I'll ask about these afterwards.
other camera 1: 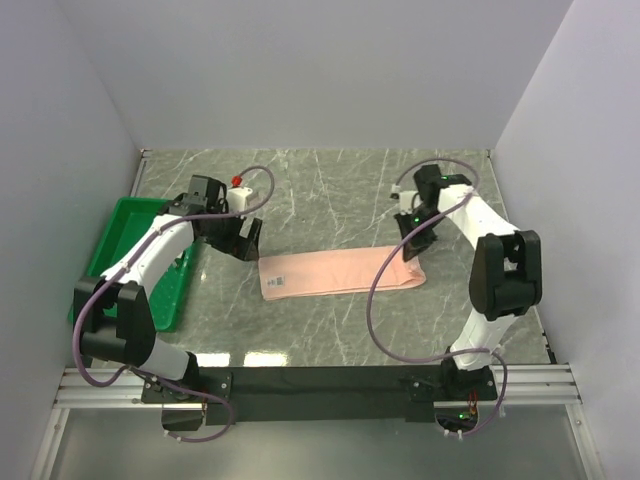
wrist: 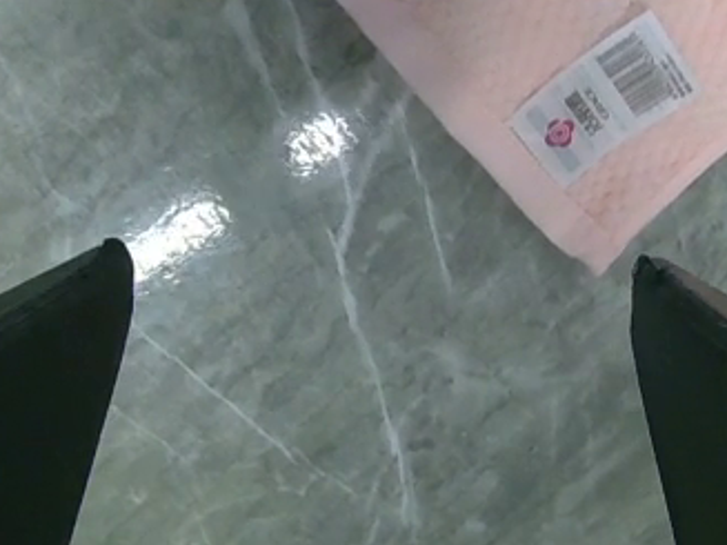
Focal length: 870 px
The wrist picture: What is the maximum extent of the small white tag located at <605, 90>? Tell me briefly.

The length of the small white tag located at <605, 90> is about 5.1 cm.

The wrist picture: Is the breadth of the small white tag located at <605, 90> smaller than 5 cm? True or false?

True.

